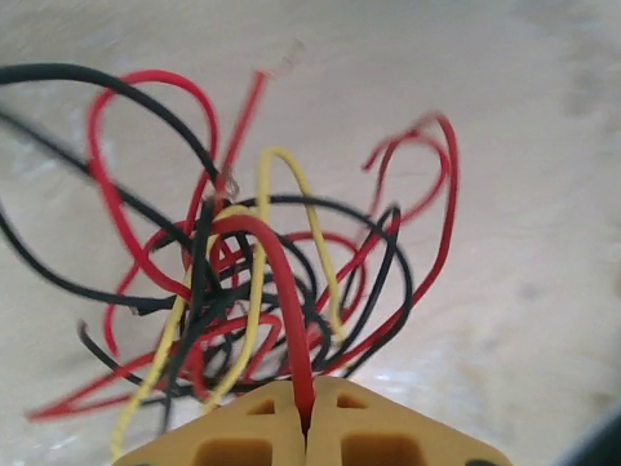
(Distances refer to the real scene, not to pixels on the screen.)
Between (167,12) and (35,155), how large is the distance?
99 mm

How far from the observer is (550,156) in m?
0.392

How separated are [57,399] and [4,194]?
93 millimetres

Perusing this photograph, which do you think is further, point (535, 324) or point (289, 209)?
point (535, 324)

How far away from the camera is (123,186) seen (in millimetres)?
239

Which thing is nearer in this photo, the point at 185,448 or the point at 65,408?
the point at 185,448

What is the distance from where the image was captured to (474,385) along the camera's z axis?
340 mm

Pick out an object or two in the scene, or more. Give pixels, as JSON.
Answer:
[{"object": "single red strand", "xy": [289, 306]}]

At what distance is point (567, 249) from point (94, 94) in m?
0.352

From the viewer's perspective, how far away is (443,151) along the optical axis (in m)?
0.338

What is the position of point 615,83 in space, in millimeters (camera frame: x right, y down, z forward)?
(268, -132, 440)

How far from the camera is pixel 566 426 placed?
38.3cm

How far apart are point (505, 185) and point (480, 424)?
16.6 cm

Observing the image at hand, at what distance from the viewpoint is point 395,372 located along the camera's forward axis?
310mm

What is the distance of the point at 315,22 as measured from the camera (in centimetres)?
29.6

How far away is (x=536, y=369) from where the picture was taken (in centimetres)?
37.1

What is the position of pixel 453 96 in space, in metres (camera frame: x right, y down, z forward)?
(0.099, -0.095, 0.346)

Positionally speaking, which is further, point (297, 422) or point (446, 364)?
point (446, 364)
